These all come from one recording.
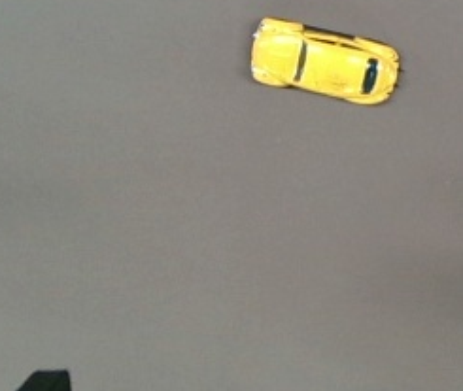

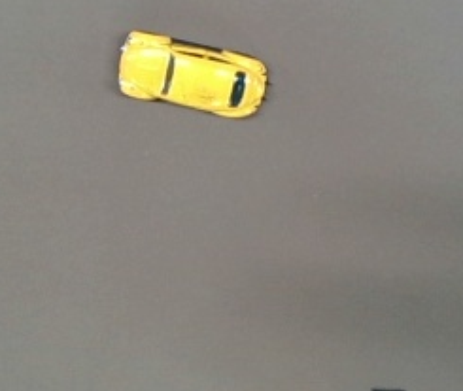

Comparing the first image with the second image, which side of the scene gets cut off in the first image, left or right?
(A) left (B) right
B
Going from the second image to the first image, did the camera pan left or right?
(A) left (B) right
A
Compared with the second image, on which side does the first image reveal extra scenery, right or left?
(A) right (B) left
B
